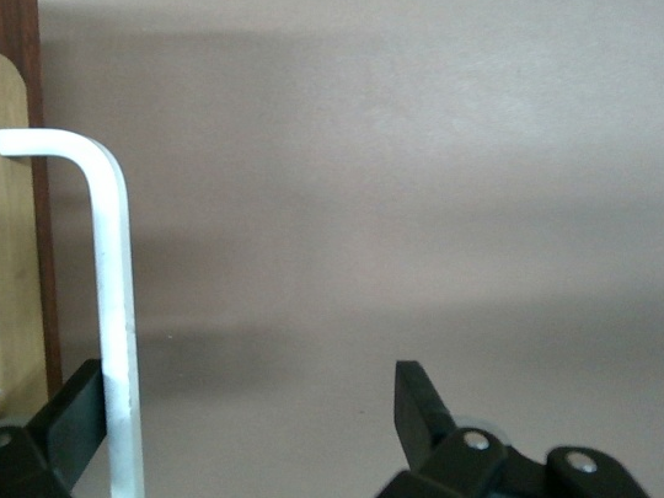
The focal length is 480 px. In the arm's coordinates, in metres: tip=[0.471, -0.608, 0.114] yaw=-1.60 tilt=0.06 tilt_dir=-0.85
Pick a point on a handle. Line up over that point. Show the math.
Handle: pixel (100, 166)
Where the gripper would land: (259, 303)
Error right in the picture ≈ -0.041 m
Error up in the picture ≈ 0.076 m
Picture right, in the arm's axes = (cos(yaw), sin(yaw)) = (cos(-1.60), sin(-1.60)) = (-0.029, -1.000)
Picture up, in the arm's axes = (-sin(yaw), cos(yaw)) = (1.000, -0.029)
Move = error right × picture right + error up × picture up = -0.041 × (-0.029, -1.000) + 0.076 × (1.000, -0.029) = (0.077, 0.039) m
New position = tip + move = (0.471, -0.608) + (0.077, 0.039) = (0.548, -0.569) m
Distance to move = √(0.077² + 0.039²) = 0.086 m
Lined up already (within 0.02 m)? 0.086 ≥ 0.02, so no
